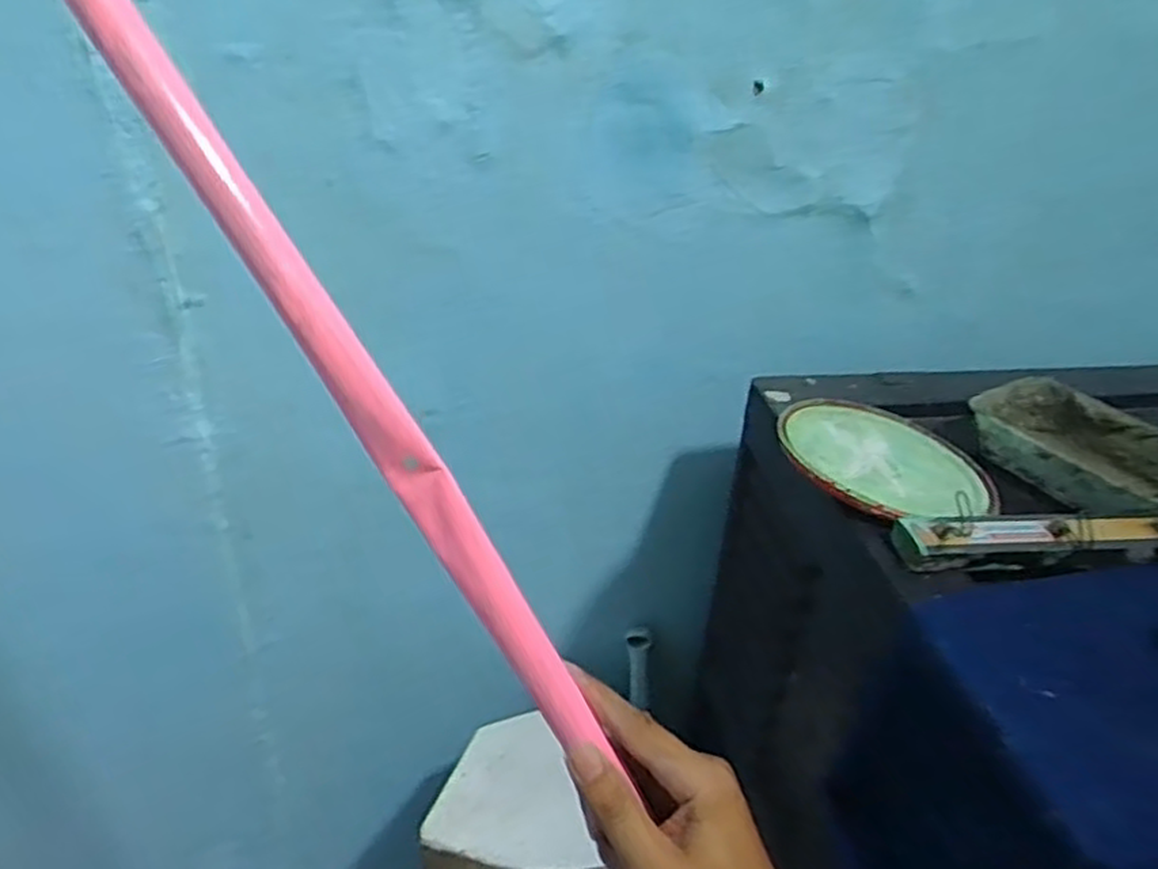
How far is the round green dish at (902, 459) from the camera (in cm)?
67.0
